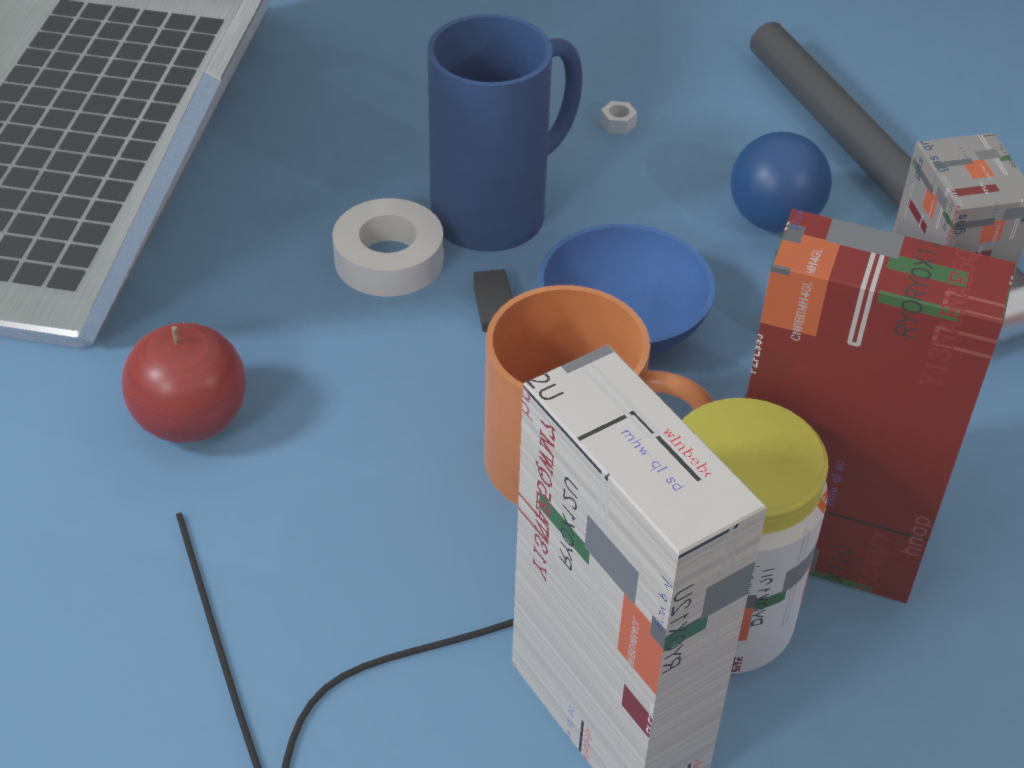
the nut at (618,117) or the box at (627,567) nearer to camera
The box
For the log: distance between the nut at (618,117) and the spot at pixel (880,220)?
17.0 centimetres
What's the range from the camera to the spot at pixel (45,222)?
87.7 centimetres
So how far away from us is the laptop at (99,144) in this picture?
92.5 centimetres
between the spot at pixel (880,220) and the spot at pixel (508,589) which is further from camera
The spot at pixel (880,220)
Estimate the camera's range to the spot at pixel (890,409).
64.4 centimetres
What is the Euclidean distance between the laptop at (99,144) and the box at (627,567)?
51.1 centimetres
